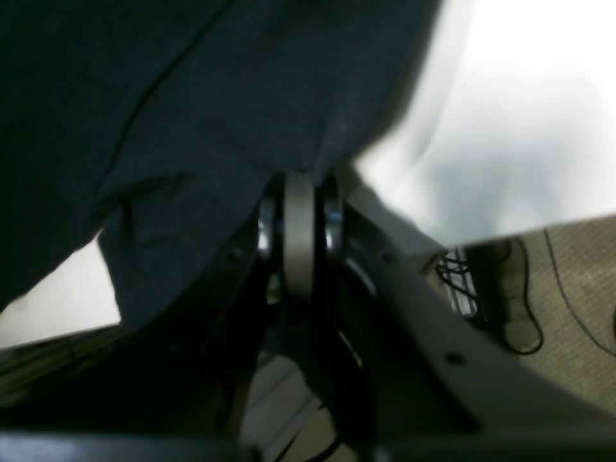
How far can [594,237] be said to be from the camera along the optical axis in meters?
0.669

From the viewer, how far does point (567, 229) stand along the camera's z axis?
69.0cm

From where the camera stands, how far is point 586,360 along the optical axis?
72.5cm

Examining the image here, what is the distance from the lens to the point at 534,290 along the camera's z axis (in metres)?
0.747

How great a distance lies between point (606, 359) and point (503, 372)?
2.967ft

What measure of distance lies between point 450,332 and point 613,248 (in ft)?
2.669

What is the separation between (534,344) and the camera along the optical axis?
77.3 cm

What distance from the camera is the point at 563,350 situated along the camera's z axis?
744 millimetres

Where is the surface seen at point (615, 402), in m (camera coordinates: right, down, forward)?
(0.635, 0.354, 0.716)

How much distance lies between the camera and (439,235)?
148mm

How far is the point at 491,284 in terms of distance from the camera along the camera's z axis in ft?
2.477

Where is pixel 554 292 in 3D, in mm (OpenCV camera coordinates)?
(513, 128, 728)

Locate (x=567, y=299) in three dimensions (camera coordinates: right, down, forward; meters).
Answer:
(0.533, 0.142, 0.717)

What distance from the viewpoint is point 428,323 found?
0.063 metres
